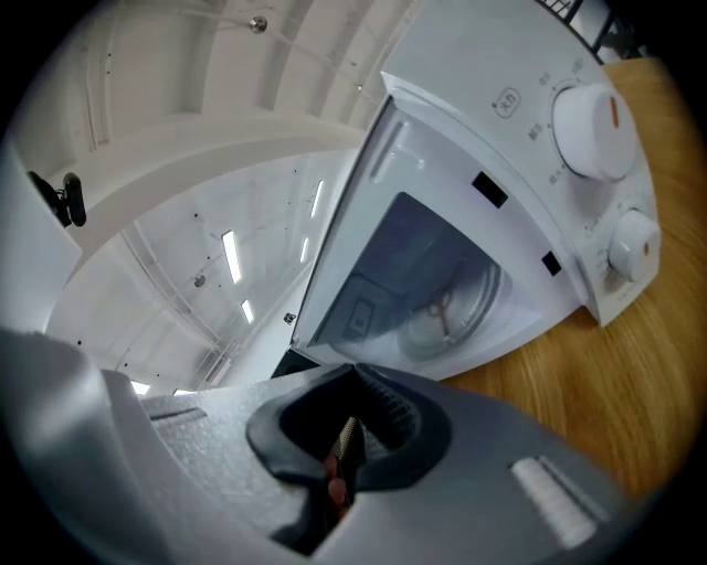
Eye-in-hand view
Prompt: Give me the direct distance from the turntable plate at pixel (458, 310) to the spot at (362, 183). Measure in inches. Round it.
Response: Approximately 10 in.

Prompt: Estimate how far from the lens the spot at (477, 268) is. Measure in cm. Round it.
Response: 25 cm, roughly.

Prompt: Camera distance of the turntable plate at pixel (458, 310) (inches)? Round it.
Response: Somewhere near 10 in.

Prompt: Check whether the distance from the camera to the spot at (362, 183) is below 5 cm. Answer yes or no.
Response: no

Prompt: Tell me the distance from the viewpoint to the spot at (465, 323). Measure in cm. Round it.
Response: Looks like 22 cm.

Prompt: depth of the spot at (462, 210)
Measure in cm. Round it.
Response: It's roughly 10 cm from the lens.

